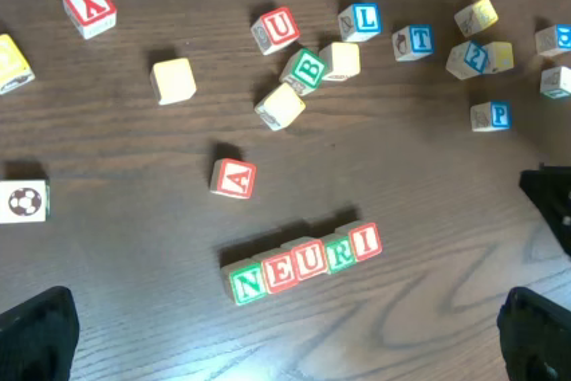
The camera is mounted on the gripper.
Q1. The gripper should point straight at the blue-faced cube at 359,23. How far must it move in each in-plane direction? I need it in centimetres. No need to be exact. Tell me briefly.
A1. 8 cm right and 0 cm up, roughly.

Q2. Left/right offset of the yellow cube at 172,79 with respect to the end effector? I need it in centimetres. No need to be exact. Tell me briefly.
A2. 9 cm left, approximately.

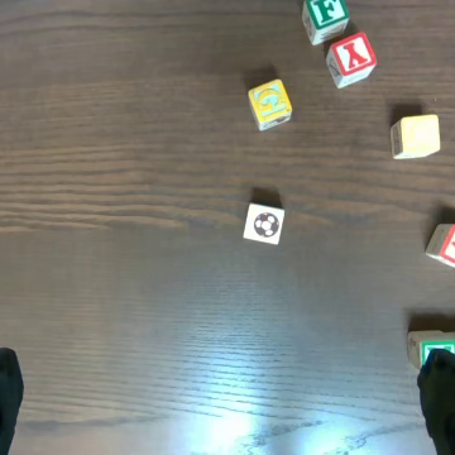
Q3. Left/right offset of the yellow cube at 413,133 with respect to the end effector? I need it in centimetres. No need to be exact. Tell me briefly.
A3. 16 cm right, approximately.

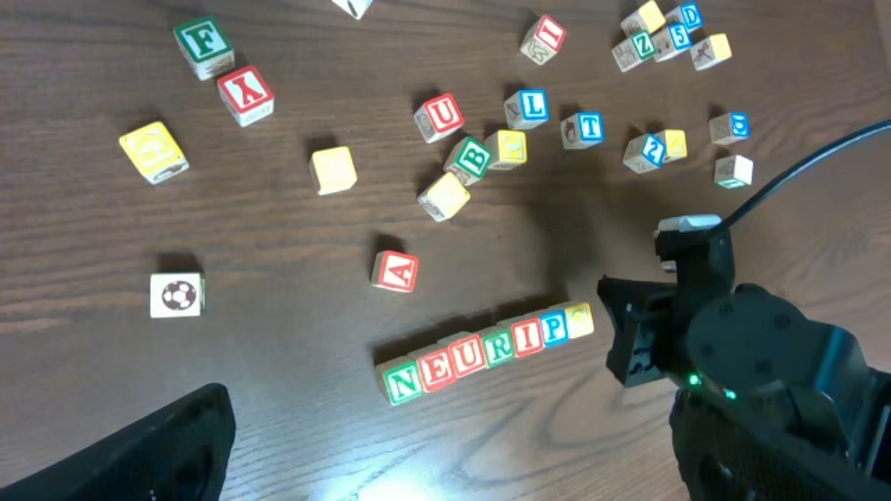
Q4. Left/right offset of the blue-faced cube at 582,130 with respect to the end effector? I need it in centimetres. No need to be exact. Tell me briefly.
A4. 14 cm right, approximately.

